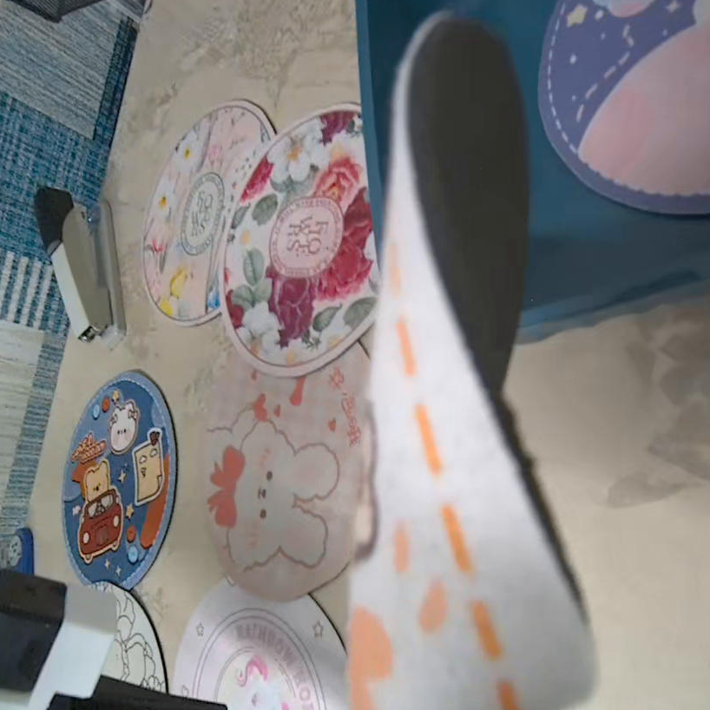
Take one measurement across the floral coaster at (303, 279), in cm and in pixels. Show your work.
Actual size ≈ 17.8 cm
Edge pixels: (283, 132), (309, 371)
Size in pixels = √((309 − 283)² + (371 − 132)²) = 240 px
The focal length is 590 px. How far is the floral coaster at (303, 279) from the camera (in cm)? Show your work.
Distance from the camera = focal length × actual size ÷ size in pixels = 590 × 17.8 ÷ 240 = 43.8 cm
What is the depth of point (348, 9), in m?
0.420
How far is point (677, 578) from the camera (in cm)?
25.1
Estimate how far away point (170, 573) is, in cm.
46.3
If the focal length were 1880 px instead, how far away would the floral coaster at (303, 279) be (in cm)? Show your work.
Distance from the camera = focal length × actual size ÷ size in pixels = 1880 × 17.8 ÷ 240 = 139.4 cm
